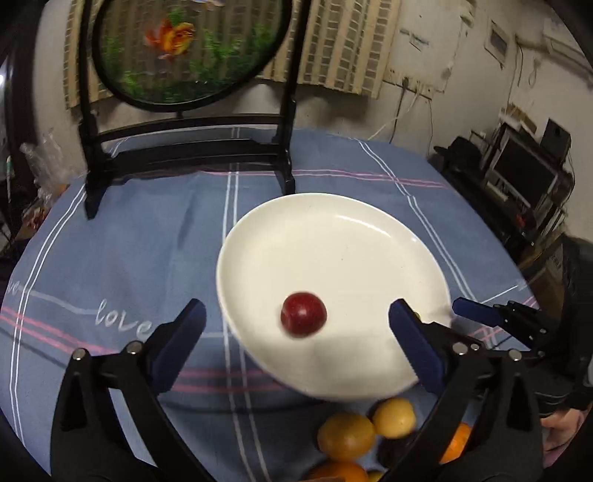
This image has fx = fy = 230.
Q: When you look at this picture and think about how far things are from the camera, which would you say is nearer, the white plate near (334, 202) or the dark red fruit near (304, 314)?
A: dark red fruit
Q: Before I do anything, I need to know how wide the dark red fruit near (304, 314) is. In m, please. Leave out the unit.
A: 0.038
